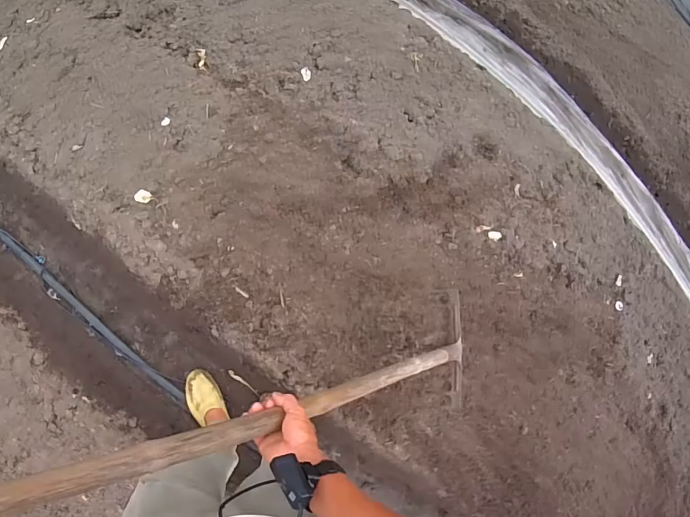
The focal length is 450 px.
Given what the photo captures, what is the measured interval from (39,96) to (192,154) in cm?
55.4

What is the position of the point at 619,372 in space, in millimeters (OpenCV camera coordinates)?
(1028, 378, 1418)

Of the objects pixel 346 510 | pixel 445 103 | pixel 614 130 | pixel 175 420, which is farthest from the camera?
pixel 614 130

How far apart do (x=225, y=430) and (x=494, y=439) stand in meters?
1.013

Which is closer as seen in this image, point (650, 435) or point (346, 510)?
point (346, 510)

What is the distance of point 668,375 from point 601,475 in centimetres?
52.6

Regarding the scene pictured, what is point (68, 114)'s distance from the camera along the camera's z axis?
42.71 inches

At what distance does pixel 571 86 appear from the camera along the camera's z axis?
5.276 ft

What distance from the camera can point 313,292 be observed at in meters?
1.195

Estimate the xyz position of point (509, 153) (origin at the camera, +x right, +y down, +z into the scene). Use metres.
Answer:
(0.523, -0.349, 1.357)

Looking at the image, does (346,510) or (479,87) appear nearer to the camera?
(346,510)

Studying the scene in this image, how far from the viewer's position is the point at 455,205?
1.319 m

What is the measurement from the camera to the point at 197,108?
117.2 centimetres

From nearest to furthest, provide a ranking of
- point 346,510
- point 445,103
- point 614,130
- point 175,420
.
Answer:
point 346,510 → point 175,420 → point 445,103 → point 614,130

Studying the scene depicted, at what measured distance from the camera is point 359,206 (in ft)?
4.136

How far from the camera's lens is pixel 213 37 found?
1220 millimetres

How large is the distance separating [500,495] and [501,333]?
53.6cm

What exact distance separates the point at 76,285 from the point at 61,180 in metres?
0.328

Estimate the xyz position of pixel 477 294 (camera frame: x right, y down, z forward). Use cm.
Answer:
(39.3, 10.0, 130.2)

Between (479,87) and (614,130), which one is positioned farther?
(614,130)

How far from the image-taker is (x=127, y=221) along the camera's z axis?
107.7 cm

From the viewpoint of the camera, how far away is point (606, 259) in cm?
142.7

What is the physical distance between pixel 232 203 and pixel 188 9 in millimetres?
674
